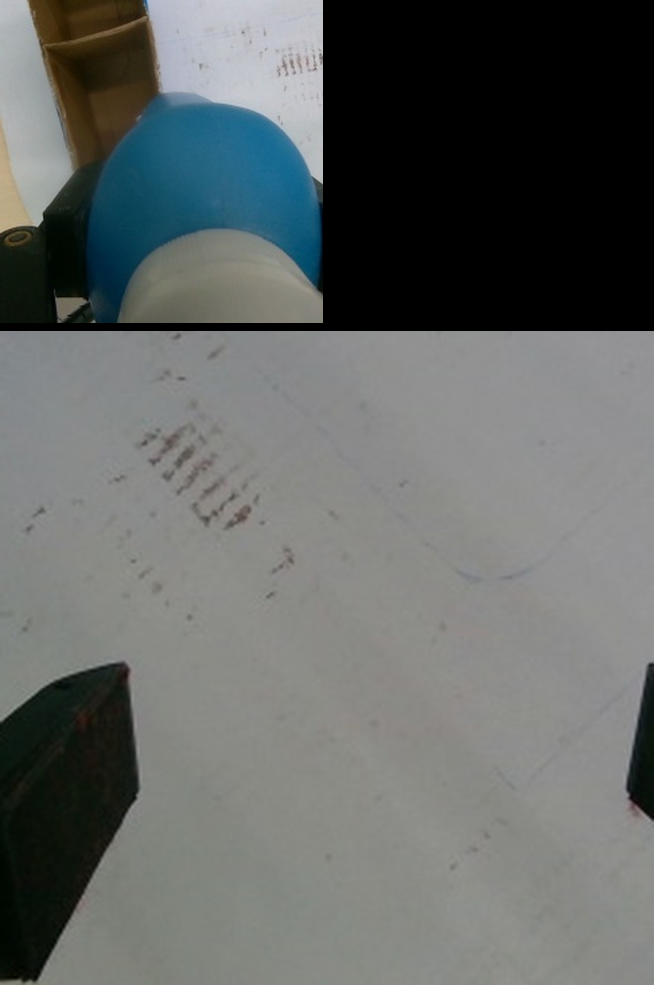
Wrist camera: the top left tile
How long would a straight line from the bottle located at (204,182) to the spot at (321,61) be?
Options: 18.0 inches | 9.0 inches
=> 18.0 inches
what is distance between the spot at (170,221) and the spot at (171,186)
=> 0.3 inches
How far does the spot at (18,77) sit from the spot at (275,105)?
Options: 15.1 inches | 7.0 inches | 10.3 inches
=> 15.1 inches
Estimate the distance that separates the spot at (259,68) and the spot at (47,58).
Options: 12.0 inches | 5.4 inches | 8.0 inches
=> 12.0 inches
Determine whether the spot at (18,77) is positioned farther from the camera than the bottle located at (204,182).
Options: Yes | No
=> Yes
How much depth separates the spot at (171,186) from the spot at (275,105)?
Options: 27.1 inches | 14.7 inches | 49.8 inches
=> 14.7 inches
